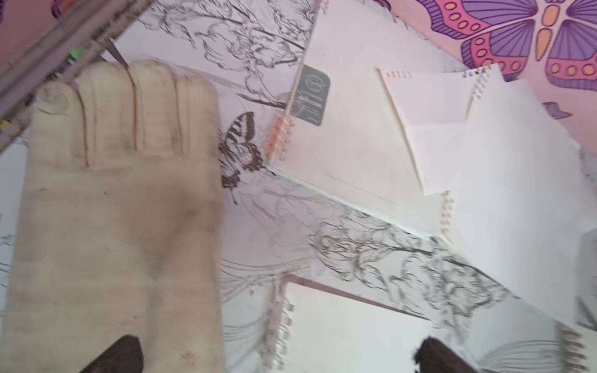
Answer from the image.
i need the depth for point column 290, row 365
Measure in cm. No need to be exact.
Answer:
21
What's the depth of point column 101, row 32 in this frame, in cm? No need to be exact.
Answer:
27
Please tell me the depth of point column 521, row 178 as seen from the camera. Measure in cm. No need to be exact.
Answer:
39
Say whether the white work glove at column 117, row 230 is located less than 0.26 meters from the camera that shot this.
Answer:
yes
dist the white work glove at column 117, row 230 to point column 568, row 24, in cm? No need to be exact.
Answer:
55
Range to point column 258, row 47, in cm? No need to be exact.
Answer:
31
